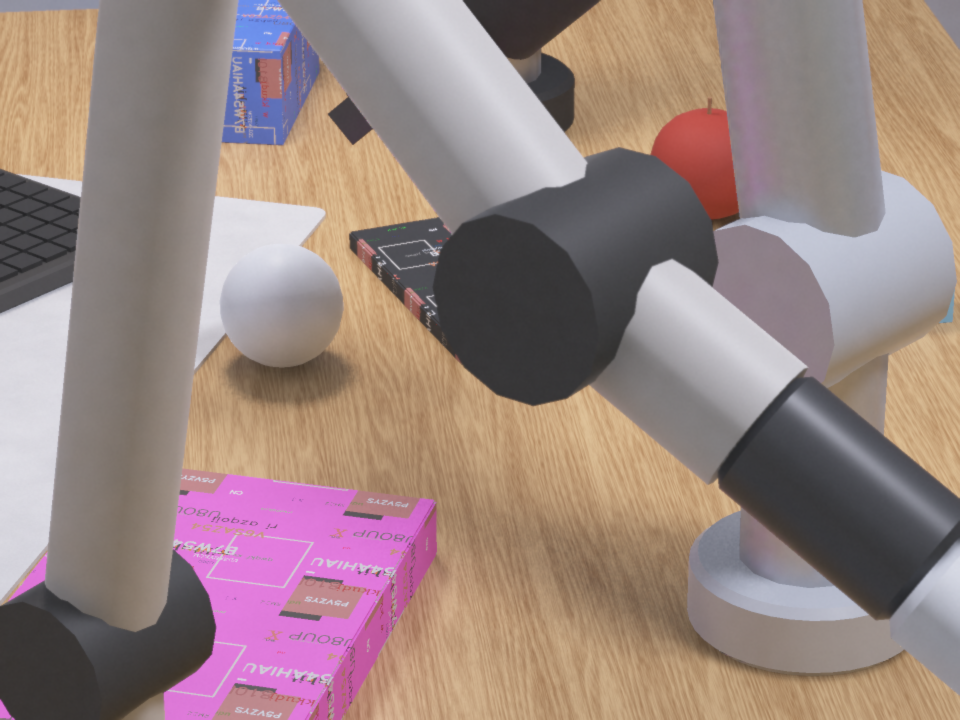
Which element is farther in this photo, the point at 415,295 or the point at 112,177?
the point at 415,295

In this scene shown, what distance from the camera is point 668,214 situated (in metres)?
0.930

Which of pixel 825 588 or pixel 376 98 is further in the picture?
pixel 825 588

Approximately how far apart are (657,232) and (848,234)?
0.452m

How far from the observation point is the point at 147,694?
1166mm

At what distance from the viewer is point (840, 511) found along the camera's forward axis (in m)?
0.900

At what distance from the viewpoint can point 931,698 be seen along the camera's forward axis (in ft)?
4.626

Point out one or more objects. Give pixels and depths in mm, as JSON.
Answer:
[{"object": "ball", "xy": [281, 305], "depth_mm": 1676}]

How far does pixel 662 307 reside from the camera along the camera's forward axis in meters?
0.912

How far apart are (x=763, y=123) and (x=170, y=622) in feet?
1.174

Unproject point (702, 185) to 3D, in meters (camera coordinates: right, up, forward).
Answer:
(0.131, 0.103, 1.865)

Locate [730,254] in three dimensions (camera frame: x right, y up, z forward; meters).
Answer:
(0.108, 0.046, 1.369)

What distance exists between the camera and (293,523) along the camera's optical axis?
58.90 inches

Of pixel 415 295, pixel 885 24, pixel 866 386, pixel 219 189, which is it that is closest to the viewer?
pixel 866 386

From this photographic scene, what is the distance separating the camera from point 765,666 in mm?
1426

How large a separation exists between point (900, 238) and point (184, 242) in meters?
0.419

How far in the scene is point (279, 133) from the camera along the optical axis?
200.5cm

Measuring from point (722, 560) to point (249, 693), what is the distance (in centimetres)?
23.6
